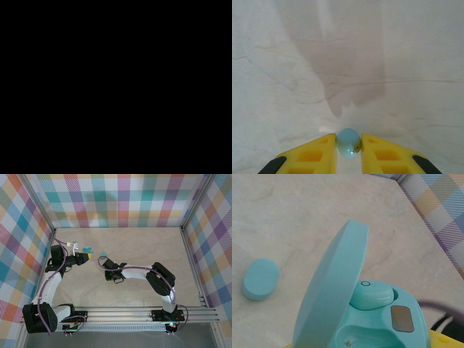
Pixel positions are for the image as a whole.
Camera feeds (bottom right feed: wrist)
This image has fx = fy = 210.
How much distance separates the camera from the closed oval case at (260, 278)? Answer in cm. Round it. Around 28 cm
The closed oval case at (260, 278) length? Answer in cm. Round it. Around 6 cm
